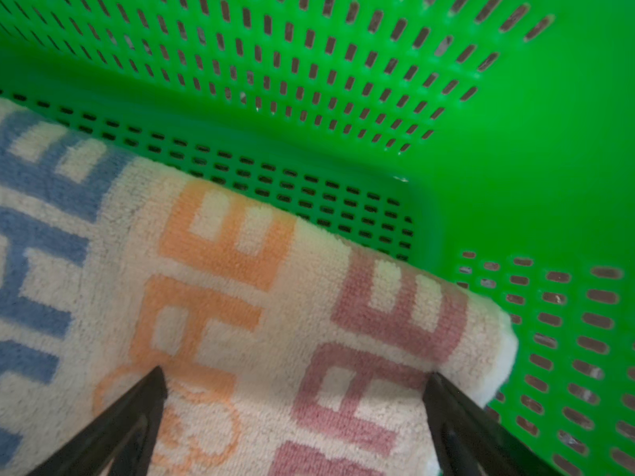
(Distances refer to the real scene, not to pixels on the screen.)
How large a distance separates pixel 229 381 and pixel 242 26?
0.12 meters

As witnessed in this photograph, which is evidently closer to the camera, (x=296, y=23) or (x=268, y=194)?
(x=296, y=23)

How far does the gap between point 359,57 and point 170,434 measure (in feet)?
0.46

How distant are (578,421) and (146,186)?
153 mm

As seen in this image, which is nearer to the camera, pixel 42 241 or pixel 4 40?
pixel 42 241

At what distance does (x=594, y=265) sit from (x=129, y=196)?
0.15 metres

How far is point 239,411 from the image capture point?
0.10 metres

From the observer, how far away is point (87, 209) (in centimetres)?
8.0

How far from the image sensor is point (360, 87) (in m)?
0.10

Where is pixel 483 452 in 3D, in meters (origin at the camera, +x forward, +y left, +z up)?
(0.070, -0.040, -0.049)

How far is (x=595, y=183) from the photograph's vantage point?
93 mm

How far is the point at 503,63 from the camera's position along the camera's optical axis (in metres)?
0.09

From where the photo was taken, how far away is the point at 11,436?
7.9 cm

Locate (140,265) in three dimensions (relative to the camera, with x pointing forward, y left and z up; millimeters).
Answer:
(84, 59, -9)

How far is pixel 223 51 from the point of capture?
9.9 cm

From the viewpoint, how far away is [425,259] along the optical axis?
0.500 ft

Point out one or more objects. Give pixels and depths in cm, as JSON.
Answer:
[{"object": "lettered top towel", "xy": [202, 268], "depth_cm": 8.7}]
